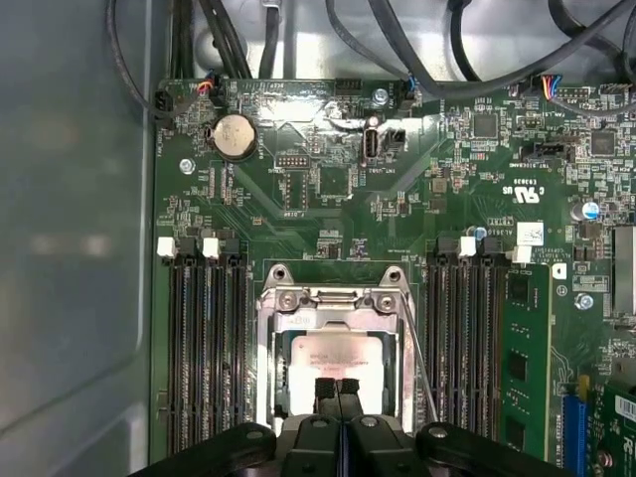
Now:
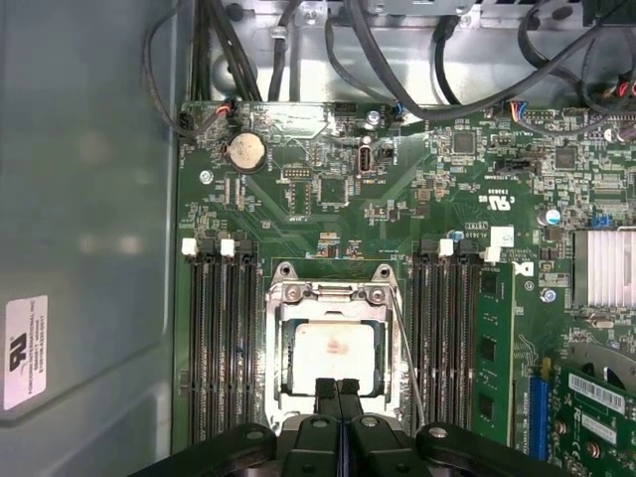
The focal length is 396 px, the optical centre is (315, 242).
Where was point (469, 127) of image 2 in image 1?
[491, 107]
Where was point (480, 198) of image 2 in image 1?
[504, 189]
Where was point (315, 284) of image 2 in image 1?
[314, 290]
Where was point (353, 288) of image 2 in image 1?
[358, 294]
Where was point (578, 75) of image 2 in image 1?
[619, 45]
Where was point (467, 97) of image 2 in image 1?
[487, 74]
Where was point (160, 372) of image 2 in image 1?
[135, 392]
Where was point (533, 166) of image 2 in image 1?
[566, 152]
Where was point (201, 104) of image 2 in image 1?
[181, 83]
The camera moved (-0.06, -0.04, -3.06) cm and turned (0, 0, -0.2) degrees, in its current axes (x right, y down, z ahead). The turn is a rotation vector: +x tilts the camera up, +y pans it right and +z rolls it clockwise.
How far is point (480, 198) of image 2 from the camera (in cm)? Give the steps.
Match in image 1: (504, 189)
Lens distortion: small
Corrected for the turn = (504, 189) rotated by (0, 0, 0.2) degrees = (504, 190)
Shift in x = 504 - 480 = 24 px
Pixels from centre = 504 - 315 = 189 px
Depth = (focal length * move right - pixels from centre * move ahead) / shift = (396 * (-0.06) - 189 * (-3.06)) / 24 = (-23.76 - (-578.34)) / 24 = 554.58 / 24 = 23.1 cm
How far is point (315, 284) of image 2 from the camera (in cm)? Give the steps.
Match in image 1: (314, 290)
Lens distortion: small
Corrected for the turn = (314, 290) rotated by (0, 0, 0.2) degrees = (314, 290)
Shift in y = 290 - 284 = 6 px, too small to triangulate
Depth by eye: about 21.7 cm
